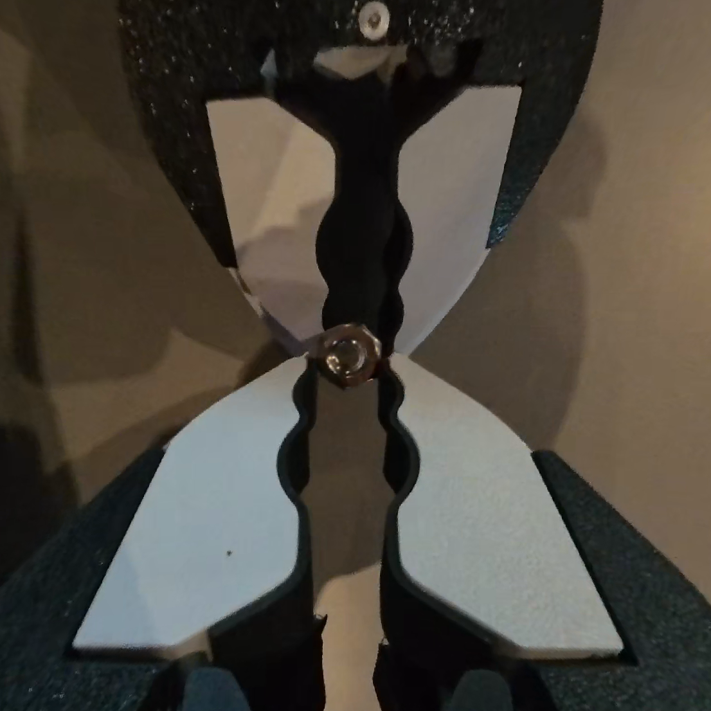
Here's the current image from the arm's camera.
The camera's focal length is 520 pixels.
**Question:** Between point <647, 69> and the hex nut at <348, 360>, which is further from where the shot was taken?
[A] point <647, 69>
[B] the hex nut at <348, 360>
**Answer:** A

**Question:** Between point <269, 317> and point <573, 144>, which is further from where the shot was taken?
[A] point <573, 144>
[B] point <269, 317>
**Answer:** A

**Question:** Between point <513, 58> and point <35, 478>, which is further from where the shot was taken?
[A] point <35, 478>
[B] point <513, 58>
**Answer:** A

